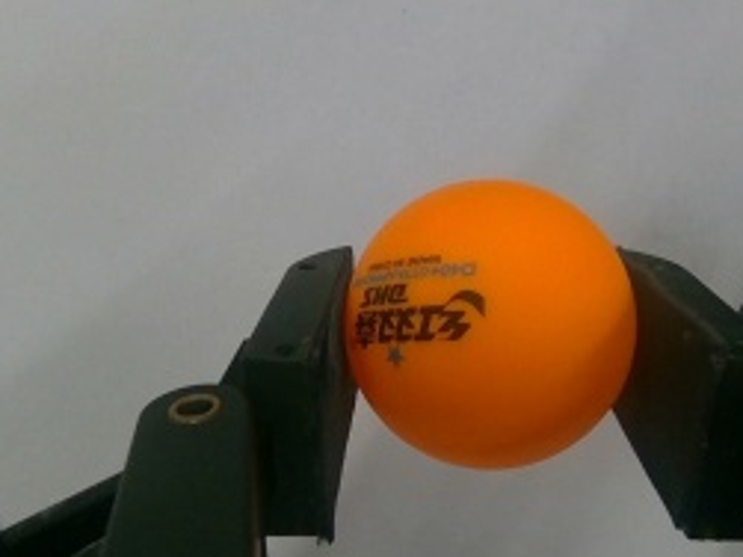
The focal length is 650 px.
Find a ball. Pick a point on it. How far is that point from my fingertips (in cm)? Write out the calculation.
Where the fingertips would meet: pixel (471, 304), depth ≈ 11.2 cm
Ball: pixel (489, 324), depth ≈ 7.7 cm
Ahead = object depth - fingertip depth = 7.7 - 11.2 = -3.5 cm
Right of the fingertips ≈ -0.1 cm
Down from the fingertips ≈ 0.2 cm
Straight-line distance = sqrt(ahead^2 + right^2 + down^2) = sqrt((-3.5)^2 + (-0.1)^2 + 0.2^2) = 3.5 cm
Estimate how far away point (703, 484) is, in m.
0.076
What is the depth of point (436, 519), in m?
0.152
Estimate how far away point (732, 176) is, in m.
0.231
